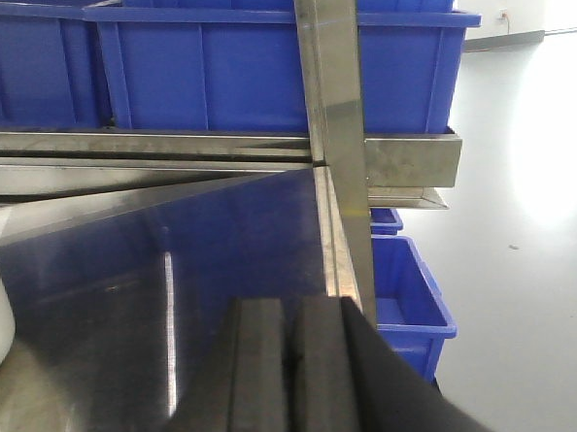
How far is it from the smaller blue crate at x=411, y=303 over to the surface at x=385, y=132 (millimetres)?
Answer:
601
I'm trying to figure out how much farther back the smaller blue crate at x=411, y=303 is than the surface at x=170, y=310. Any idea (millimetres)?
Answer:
783
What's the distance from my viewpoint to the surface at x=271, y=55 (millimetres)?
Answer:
552
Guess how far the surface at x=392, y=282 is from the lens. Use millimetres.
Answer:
1232
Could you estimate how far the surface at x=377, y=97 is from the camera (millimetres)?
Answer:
596
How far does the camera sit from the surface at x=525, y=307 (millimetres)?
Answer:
1447
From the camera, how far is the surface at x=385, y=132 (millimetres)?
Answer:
622
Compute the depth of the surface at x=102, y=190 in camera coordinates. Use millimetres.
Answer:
586
